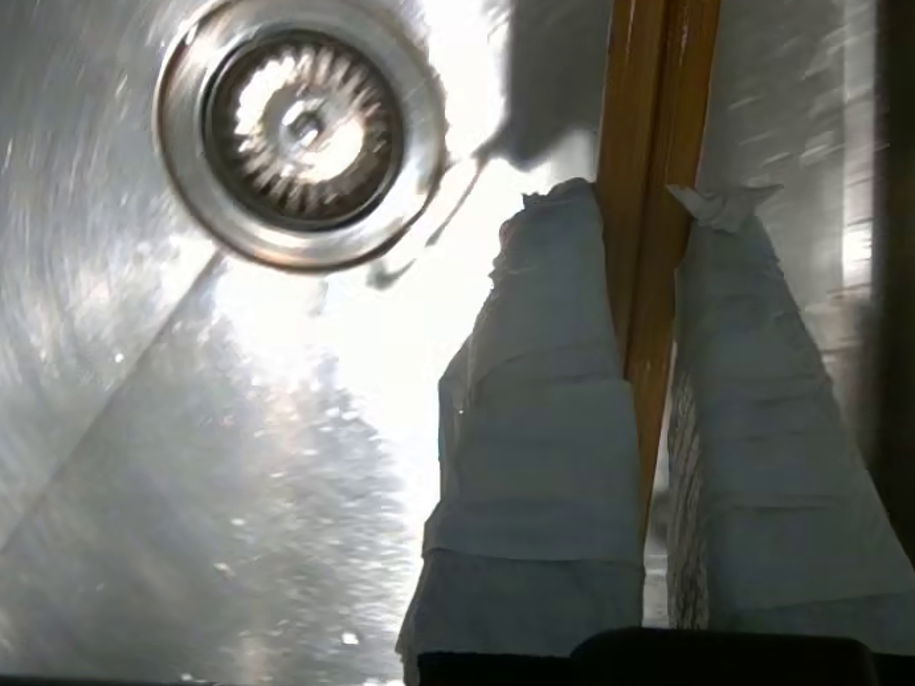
The drain strainer at pixel <301, 125> is approximately 11.6 centimeters in width.
